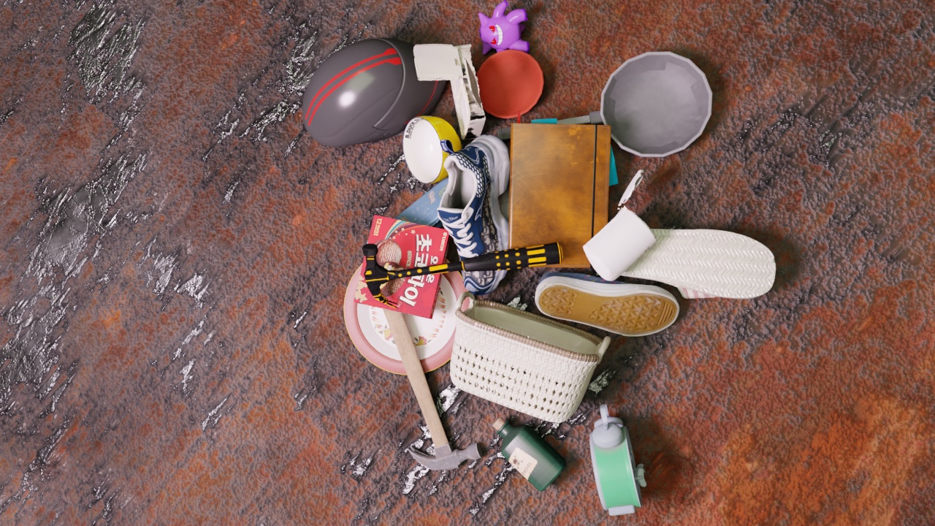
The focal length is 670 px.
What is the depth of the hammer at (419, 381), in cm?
116.5
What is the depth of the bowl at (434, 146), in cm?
117.8
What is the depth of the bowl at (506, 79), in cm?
118.1
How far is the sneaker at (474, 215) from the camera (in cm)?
110.3
